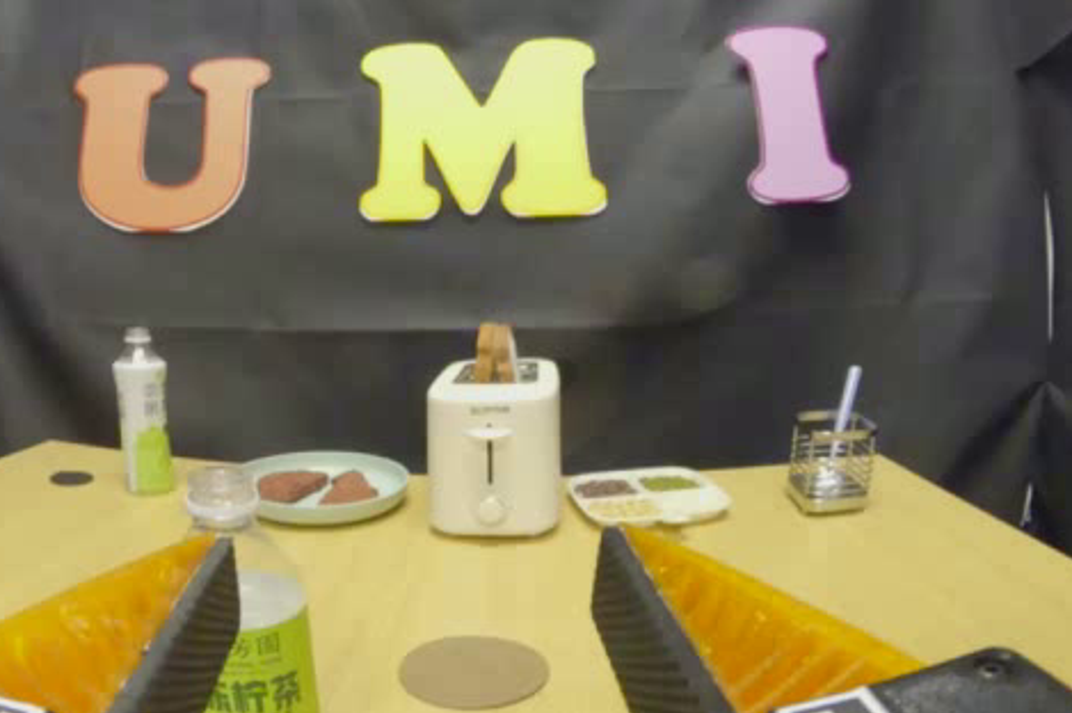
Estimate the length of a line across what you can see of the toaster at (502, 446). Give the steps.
Physical size: about 11.8 cm
Edge pixels: (428, 448), (558, 446)
Size in the image = sqrt((558 - 428)^2 + (448 - 446)^2) = 130 px
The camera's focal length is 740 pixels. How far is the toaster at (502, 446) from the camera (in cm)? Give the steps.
Distance from the camera = focal length * physical size / size in the image = 740 * 11.8 / 130 = 67.2 cm
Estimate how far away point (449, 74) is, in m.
1.002
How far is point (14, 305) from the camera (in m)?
0.959
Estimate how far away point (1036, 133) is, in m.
0.860
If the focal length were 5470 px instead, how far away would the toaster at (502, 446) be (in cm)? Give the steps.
Distance from the camera = focal length * physical size / size in the image = 5470 * 11.8 / 130 = 496.5 cm
